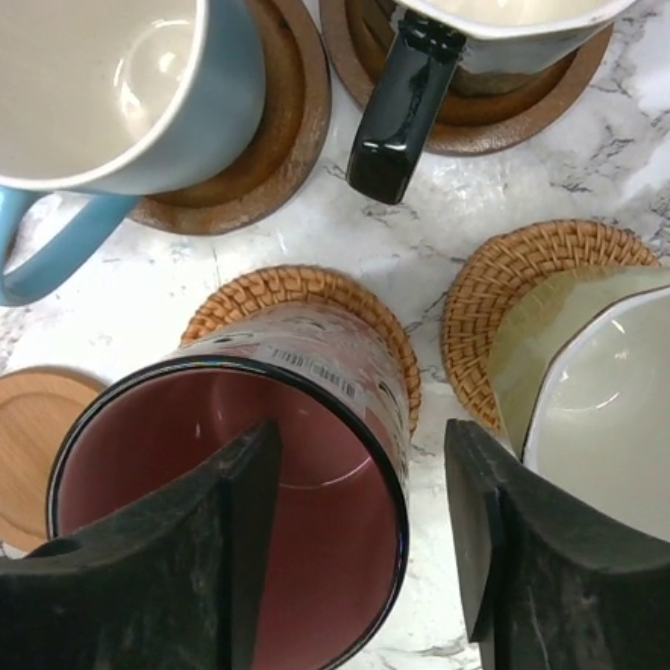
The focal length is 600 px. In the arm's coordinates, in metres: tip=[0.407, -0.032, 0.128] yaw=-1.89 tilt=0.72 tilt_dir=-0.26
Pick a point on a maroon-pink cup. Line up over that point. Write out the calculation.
Maroon-pink cup: pixel (311, 369)
Going straight down, the gripper lands at: (362, 430)
Gap right in the image ≈ -0.011 m
Gap up in the image ≈ 0.017 m
Image right, in the arm's axes = (cos(yaw), sin(yaw)) = (cos(-1.89), sin(-1.89)) = (-0.314, -0.949)
Image up, in the arm's axes = (-sin(yaw), cos(yaw)) = (0.949, -0.314)
Move = gap right · image right + gap up · image up = -0.011 · (-0.314, -0.949) + 0.017 · (0.949, -0.314) = (0.020, 0.005) m
Target = tip + move = (0.407, -0.032) + (0.020, 0.005) = (0.427, -0.027) m
Distance to move = √(0.020² + 0.005²) = 0.021 m
Already lined up (within 0.02 m)? 0.021 ≥ 0.02, so no
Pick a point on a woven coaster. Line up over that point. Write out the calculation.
Woven coaster: pixel (516, 259)
Going straight down, the gripper lands at: (362, 430)
Gap right in the image ≈ 0.054 m
Gap up in the image ≈ 0.042 m
Image right, in the arm's axes = (cos(yaw), sin(yaw)) = (cos(-1.89), sin(-1.89)) = (-0.314, -0.949)
Image up, in the arm's axes = (-sin(yaw), cos(yaw)) = (0.949, -0.314)
Move = gap right · image right + gap up · image up = 0.054 · (-0.314, -0.949) + 0.042 · (0.949, -0.314) = (0.023, -0.064) m
Target = tip + move = (0.407, -0.032) + (0.023, -0.064) = (0.430, -0.096) m
Distance to move = √(0.023² + (-0.064)²) = 0.068 m
Already lined up (within 0.02 m)? 0.068 ≥ 0.02, so no
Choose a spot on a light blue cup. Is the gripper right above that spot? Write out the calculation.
Light blue cup: pixel (115, 96)
Going straight down, the gripper lands at: (362, 430)
Gap right in the image ≈ -0.100 m
Gap up in the image ≈ 0.105 m
Image right, in the arm's axes = (cos(yaw), sin(yaw)) = (cos(-1.89), sin(-1.89)) = (-0.314, -0.949)
Image up, in the arm's axes = (-sin(yaw), cos(yaw)) = (0.949, -0.314)
Move = gap right · image right + gap up · image up = -0.100 · (-0.314, -0.949) + 0.105 · (0.949, -0.314) = (0.131, 0.062) m
Target = tip + move = (0.407, -0.032) + (0.131, 0.062) = (0.538, 0.030) m
Distance to move = √(0.131² + 0.062²) = 0.145 m
Lined up (within 0.02 m)? 0.145 ≥ 0.02, so no
